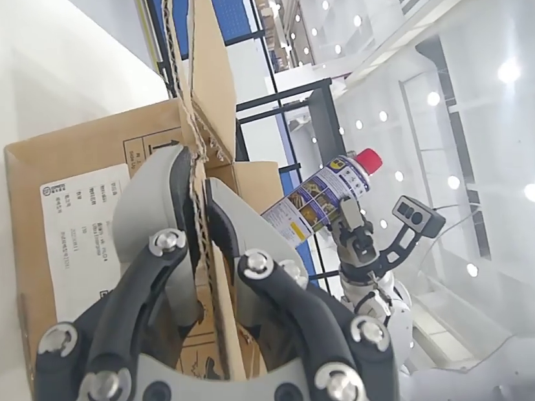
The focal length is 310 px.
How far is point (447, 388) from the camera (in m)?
0.559
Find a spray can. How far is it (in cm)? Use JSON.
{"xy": [310, 207], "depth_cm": 40.8}
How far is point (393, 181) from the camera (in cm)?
609.1
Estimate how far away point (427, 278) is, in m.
5.717
